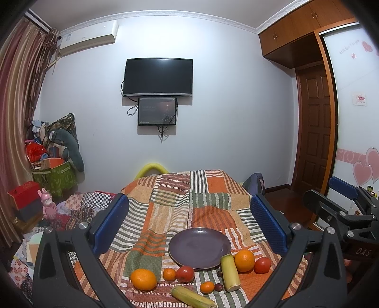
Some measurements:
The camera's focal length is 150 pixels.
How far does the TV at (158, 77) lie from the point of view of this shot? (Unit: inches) 52.8 inches
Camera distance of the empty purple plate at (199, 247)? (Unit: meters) 0.394 meters
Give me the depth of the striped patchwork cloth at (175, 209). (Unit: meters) 0.637 meters
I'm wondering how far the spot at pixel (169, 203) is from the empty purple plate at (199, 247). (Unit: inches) 12.2 inches
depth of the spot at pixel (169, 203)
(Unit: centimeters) 66.9 centimeters
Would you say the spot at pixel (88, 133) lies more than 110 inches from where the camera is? Nope
